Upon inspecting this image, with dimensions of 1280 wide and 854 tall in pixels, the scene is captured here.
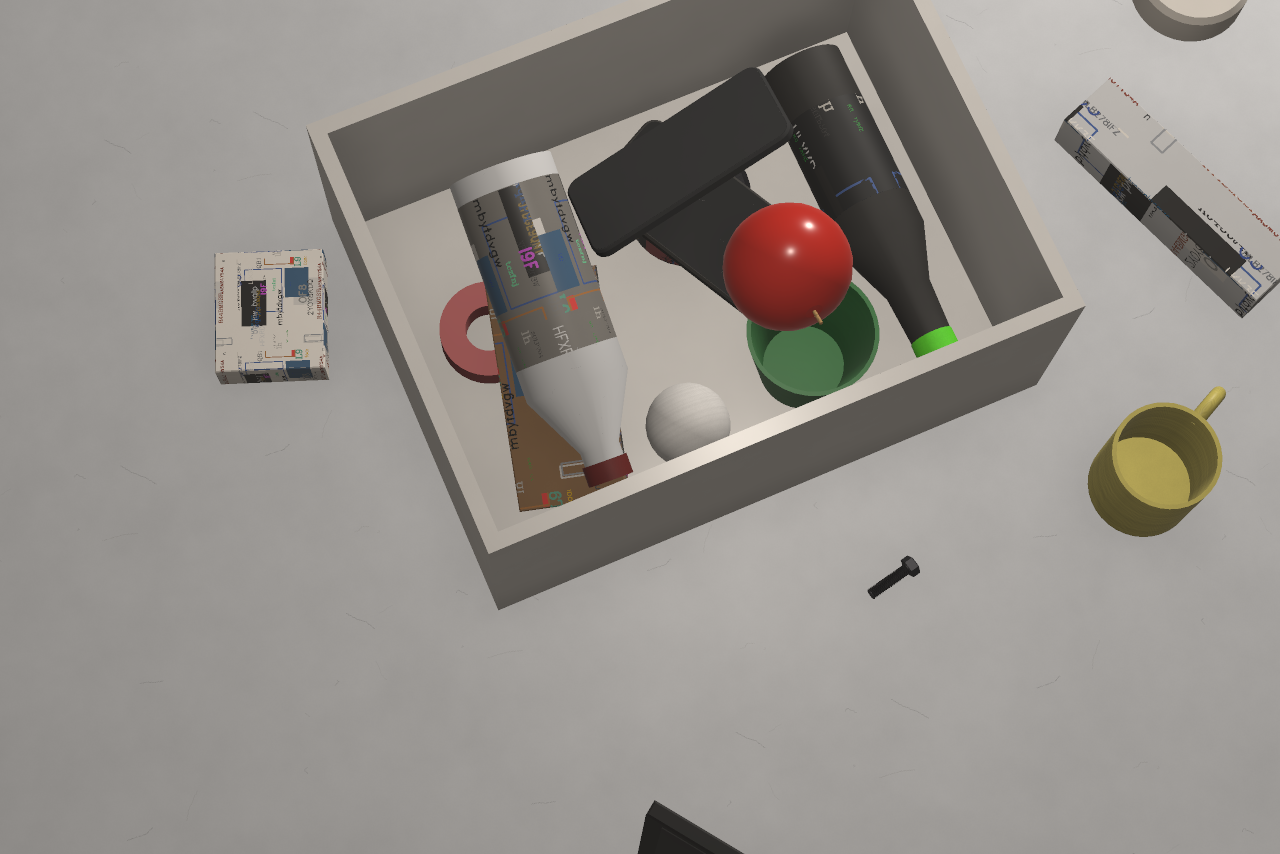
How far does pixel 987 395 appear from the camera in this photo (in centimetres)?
162.6

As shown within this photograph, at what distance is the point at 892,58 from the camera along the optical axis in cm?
164.5

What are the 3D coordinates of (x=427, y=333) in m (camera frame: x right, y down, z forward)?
(-0.146, -0.064, 1.658)

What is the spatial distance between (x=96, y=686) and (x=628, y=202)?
47.2cm

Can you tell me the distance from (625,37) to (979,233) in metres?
0.270

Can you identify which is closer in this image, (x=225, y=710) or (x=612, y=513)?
(x=612, y=513)

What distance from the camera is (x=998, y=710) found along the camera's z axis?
1.599 metres

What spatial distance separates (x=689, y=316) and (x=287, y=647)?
35.4 cm

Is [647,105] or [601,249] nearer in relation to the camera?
[601,249]

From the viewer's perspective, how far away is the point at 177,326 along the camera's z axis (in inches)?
65.31

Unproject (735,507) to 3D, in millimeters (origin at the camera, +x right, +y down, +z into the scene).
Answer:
(64, 54, 1622)

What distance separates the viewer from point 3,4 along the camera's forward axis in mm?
1721

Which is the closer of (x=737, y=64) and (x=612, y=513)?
(x=612, y=513)

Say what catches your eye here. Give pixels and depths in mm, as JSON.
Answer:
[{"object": "bottle", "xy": [548, 305], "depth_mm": 1501}]

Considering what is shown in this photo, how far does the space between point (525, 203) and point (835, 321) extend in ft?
0.840

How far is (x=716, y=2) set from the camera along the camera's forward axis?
1581mm

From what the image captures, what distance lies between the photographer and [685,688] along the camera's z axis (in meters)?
1.599

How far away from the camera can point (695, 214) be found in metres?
1.594
